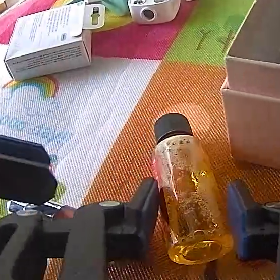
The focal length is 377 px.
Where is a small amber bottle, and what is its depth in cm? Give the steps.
Location: (189, 202)
Opposite edges: (162, 193), (217, 184)
Span in pixels = sqrt((217 - 162)^2 + (193 - 184)^2) = 56 px
Real span ≈ 2.0 cm
Distance from the camera = focal length * real span / span in pixels = 377 * 2.0 / 56 = 13.5 cm
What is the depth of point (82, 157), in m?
0.22
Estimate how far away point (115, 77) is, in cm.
27.3
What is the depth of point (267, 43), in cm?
21.8
